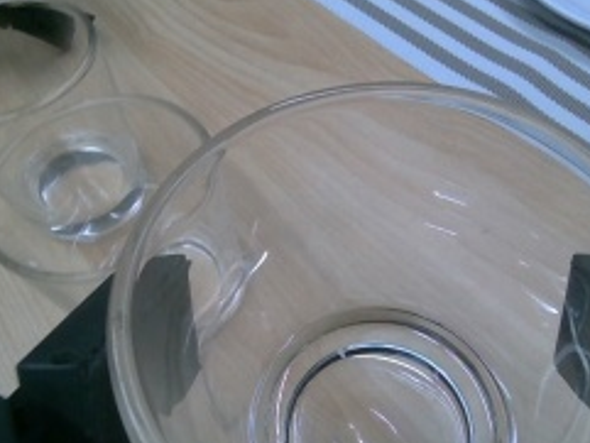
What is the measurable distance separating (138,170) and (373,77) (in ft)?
0.465

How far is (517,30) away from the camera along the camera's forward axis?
324mm

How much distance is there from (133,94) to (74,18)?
9.6 centimetres

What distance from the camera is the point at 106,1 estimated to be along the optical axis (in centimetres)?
37.4

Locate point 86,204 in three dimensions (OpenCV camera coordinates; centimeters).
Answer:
(-9.8, -0.8, 25.9)

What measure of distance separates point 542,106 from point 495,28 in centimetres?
7.1

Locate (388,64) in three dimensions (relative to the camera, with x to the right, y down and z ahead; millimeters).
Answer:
(55, -92, 315)

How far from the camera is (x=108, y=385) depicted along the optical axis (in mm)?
71

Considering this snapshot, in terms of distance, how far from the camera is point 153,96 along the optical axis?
0.314m

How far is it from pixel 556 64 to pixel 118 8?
0.282 m

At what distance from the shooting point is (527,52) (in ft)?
1.021

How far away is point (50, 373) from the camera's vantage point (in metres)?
0.065

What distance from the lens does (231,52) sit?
0.332 m

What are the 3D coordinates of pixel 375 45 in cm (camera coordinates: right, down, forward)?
(5.0, -10.7, 32.5)

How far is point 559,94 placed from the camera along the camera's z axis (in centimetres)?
28.9

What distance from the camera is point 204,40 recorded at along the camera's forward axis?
0.341 m
